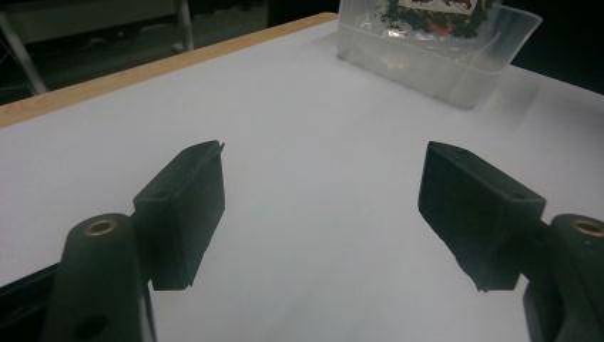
- Relative to the camera, is the surface at 382,26 nearer than the tub at pixel 440,57? Answer in JSON.
- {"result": false}
- So how far away from us is the surface at 265,138 in this picture? (Unit: centimeters) Answer in JSON.
- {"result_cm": 30.8}
- What distance is there between the surface at 265,138 and the tub at pixel 440,57? (Unit: centimeters) Answer in JSON.
- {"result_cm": 24.0}
- Is the gap between the camera and the surface at 425,80 smaller than 20 cm? Answer in JSON.
- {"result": false}
- Pick the nearer of the surface at 302,143 and the surface at 523,23. Answer in JSON.
- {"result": "surface at 302,143"}
- Guess how far the surface at 554,164 is from the lens. (Unit: centimeters) Answer in JSON.
- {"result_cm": 32.8}
